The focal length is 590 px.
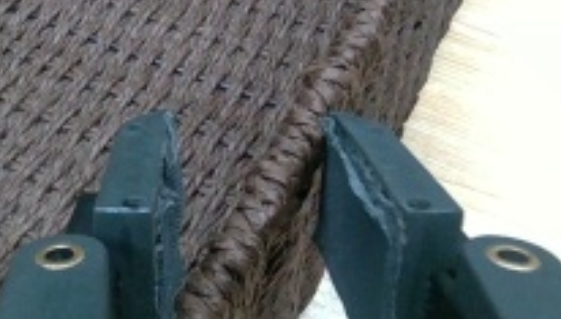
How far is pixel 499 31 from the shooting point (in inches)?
11.61

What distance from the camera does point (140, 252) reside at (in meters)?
0.068

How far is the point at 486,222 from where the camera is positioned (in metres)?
0.237

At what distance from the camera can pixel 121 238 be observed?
0.068 meters

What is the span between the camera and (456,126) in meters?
0.262

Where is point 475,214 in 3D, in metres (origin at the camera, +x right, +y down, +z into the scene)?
(0.073, 0.020, 0.239)

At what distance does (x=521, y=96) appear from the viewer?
0.273 meters

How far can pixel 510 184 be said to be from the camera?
24.7 cm

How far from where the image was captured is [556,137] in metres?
0.261

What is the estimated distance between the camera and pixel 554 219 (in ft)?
0.785

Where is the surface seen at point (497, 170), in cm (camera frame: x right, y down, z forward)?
(8.5, 0.4, 25.0)

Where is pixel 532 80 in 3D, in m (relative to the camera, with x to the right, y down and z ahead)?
(0.110, -0.036, 0.278)
